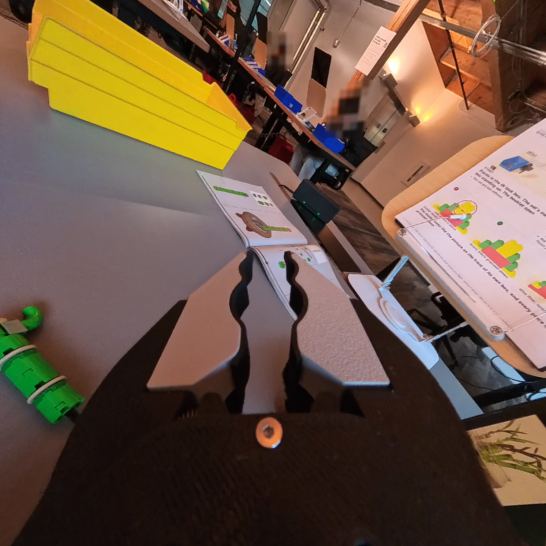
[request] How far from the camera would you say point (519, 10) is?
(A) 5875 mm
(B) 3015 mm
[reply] (B) 3015 mm
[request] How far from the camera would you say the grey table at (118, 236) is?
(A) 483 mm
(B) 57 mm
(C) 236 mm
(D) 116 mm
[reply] (C) 236 mm
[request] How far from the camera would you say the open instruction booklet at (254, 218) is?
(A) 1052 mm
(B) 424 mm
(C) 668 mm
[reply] (B) 424 mm
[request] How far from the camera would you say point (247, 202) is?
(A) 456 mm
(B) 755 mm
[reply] (A) 456 mm
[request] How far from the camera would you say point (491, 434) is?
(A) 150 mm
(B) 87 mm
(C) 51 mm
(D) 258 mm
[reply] (D) 258 mm
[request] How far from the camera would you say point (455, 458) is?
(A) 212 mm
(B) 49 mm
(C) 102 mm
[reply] (B) 49 mm
